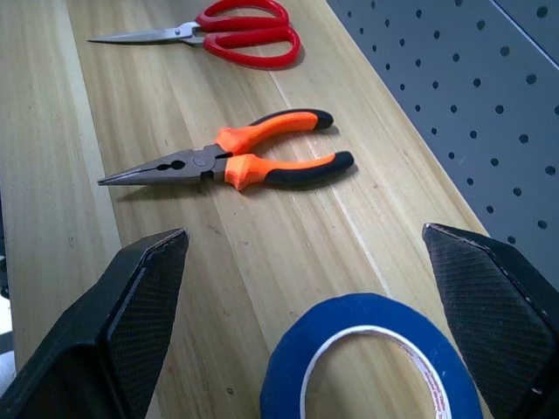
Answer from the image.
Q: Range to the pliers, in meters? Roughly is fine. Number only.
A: 0.22
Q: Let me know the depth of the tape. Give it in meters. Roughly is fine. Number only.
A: 0.19
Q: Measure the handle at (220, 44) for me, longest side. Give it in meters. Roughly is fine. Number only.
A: 0.07
